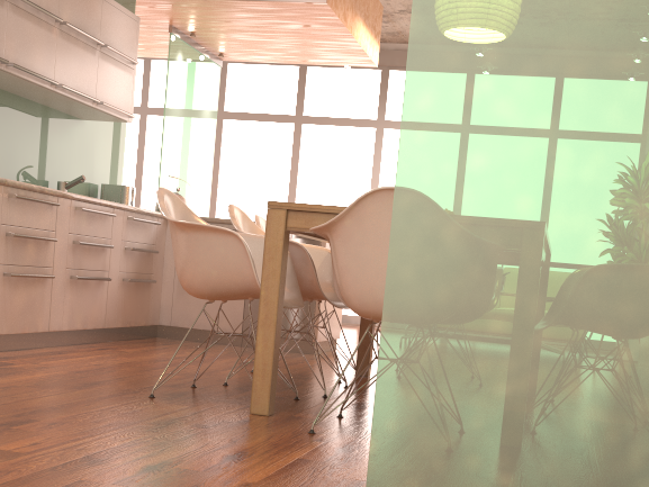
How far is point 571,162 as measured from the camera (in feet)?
6.94

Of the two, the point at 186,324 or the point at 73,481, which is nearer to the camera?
the point at 73,481

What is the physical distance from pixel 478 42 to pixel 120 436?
63.9 inches

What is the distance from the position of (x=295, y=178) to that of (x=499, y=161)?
10.3 meters

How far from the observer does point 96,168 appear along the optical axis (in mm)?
7657

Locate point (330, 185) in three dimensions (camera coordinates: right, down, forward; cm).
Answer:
(7, -70, 1227)

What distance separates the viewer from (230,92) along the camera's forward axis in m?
12.6

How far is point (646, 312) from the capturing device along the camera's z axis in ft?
6.76

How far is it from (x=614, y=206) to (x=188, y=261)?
7.27ft

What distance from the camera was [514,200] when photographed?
2138mm

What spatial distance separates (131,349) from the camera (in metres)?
6.07

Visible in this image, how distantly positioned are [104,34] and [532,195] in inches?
206

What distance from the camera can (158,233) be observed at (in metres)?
7.11

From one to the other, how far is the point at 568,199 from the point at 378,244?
129cm

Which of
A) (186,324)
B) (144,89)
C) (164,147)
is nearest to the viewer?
(186,324)

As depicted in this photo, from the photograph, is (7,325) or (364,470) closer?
(364,470)

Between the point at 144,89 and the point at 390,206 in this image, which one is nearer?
the point at 390,206

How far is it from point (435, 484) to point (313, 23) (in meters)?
6.72

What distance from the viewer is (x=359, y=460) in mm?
2967

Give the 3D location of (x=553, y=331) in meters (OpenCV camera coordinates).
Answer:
(0.49, 0.19, 2.10)

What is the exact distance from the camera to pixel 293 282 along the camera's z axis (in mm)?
4377

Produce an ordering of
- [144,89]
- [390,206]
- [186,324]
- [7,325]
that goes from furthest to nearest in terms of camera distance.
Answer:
[144,89] → [186,324] → [7,325] → [390,206]

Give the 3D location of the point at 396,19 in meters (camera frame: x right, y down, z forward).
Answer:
(0.78, -2.40, 11.11)
